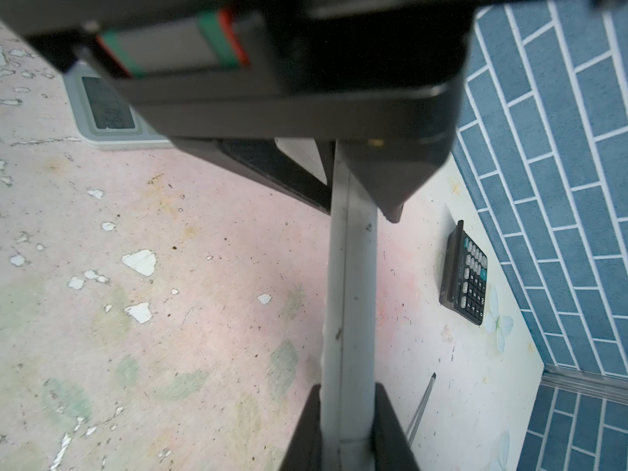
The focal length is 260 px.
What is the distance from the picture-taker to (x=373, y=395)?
6.8cm

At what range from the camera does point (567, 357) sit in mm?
524

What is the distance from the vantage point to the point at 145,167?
0.23 metres

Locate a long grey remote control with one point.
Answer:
[350, 285]

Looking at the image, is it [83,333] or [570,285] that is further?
[570,285]

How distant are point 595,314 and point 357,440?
0.65 m

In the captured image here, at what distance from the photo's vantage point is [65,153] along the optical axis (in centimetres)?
21.0

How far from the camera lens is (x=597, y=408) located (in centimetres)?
47.1

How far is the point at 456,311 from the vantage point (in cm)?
37.3

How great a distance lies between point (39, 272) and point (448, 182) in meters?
0.49

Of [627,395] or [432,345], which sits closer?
[432,345]

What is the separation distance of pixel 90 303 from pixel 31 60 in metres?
0.16

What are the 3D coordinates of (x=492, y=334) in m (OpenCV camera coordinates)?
(0.330, 0.172, 0.450)

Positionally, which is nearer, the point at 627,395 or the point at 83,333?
the point at 83,333

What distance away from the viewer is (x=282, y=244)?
27.7 cm

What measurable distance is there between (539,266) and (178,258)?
0.61 m

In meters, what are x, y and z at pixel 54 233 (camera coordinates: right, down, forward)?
(-0.172, -0.001, 0.200)

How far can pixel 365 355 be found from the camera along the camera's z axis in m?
0.07
